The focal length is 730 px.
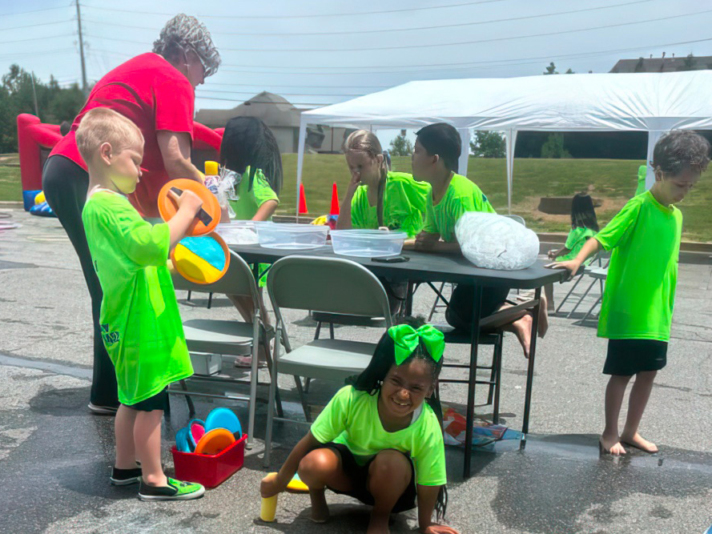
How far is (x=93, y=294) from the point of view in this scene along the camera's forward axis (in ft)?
11.8

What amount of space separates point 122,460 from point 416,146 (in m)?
2.26

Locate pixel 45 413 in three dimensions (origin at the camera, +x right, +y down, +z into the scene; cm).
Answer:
(-165, 78, 394)

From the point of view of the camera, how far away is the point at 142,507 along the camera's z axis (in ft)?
9.27

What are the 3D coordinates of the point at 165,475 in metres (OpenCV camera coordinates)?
(-0.77, 0.84, 2.98)

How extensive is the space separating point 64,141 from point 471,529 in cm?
263

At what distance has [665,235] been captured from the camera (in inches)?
138

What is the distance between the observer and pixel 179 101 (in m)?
3.58

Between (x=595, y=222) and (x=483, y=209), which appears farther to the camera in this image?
(x=595, y=222)

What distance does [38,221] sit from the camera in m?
17.4

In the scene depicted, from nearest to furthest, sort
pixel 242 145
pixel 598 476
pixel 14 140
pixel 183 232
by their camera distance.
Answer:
1. pixel 183 232
2. pixel 598 476
3. pixel 242 145
4. pixel 14 140

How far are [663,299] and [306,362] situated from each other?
5.68 ft

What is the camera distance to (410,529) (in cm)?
273

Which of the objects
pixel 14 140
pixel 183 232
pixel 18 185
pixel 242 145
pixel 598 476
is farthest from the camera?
pixel 14 140

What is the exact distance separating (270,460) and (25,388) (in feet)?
6.12

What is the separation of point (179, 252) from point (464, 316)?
1692 mm

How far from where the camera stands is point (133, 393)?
9.25 ft

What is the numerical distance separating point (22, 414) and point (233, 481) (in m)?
1.48

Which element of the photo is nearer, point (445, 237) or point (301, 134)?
point (445, 237)

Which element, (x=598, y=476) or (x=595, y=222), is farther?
(x=595, y=222)

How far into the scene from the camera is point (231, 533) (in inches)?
104

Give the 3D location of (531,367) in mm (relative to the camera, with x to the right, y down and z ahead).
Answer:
(881, 503, 3673)

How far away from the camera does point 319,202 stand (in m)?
26.1
